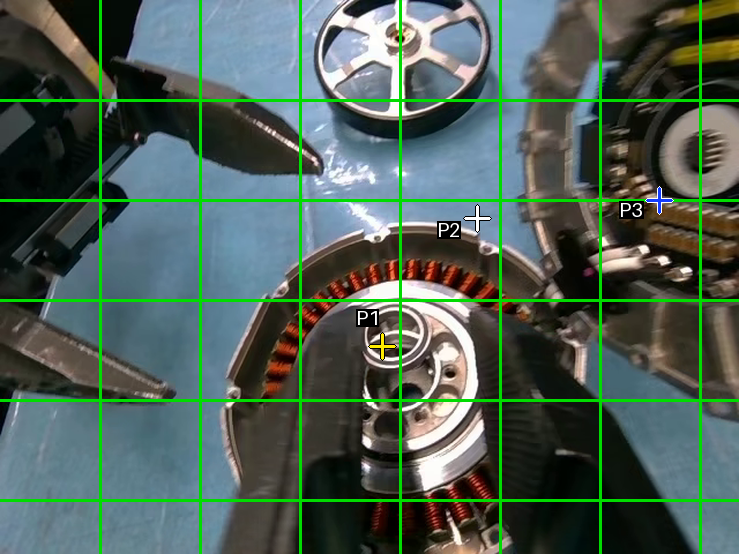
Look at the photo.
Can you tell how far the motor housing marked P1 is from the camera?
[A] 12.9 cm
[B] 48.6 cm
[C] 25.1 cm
A
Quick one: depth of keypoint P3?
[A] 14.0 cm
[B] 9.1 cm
B
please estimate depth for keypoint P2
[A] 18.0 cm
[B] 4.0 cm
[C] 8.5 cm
A
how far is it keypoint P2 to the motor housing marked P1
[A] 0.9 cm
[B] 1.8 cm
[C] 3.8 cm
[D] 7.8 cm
D
